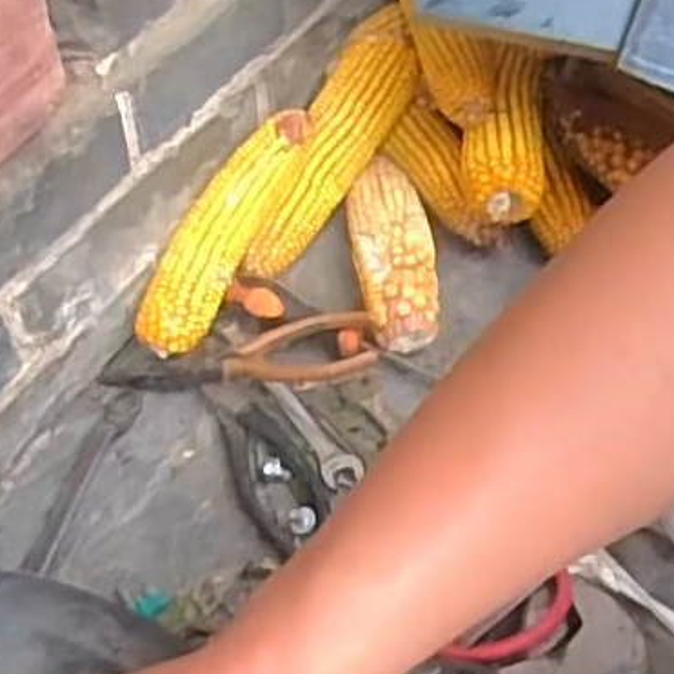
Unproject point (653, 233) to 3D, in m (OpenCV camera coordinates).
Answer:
(0.092, -0.031, 0.303)

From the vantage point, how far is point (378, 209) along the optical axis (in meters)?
0.732

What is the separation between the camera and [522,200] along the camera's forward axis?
698mm

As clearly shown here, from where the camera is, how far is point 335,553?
0.328m

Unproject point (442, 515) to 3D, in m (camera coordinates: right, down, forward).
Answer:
(0.032, 0.052, 0.317)

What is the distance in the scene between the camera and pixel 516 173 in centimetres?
69.3

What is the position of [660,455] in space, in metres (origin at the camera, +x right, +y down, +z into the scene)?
(0.097, 0.035, 0.316)

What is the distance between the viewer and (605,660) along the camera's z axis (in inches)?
21.86

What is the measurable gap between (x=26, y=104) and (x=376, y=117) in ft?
0.865

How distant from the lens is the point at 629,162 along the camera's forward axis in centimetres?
69.9

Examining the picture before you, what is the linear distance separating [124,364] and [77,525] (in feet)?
0.382

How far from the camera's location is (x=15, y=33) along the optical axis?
0.542 meters

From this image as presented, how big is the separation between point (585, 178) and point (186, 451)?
326 mm

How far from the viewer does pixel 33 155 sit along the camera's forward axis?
0.581 m

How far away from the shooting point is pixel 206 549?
631 millimetres
